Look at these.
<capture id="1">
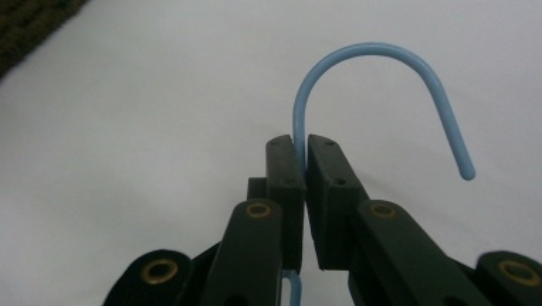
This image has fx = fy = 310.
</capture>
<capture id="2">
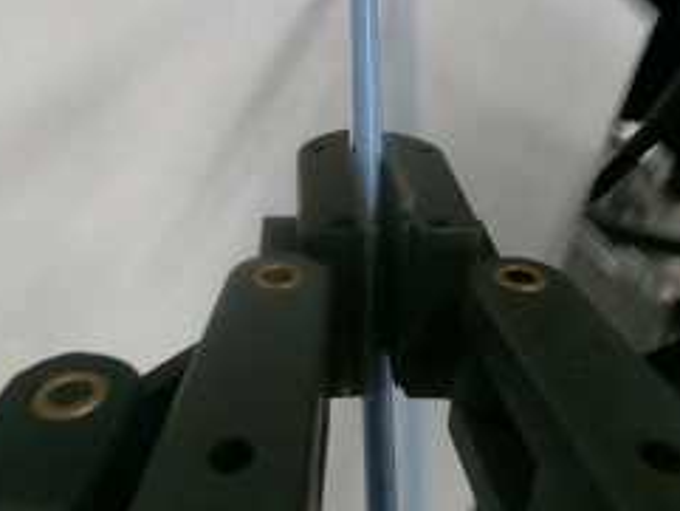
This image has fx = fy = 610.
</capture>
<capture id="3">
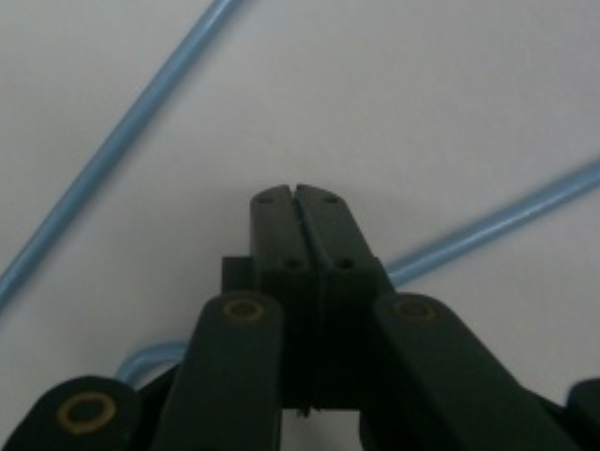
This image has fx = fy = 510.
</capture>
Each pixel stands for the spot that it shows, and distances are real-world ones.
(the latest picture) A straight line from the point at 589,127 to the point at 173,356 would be 10 cm long.
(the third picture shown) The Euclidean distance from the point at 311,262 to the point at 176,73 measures 6 cm.
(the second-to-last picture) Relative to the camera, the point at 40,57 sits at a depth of 18 cm.
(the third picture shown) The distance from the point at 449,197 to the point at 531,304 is 3 cm.
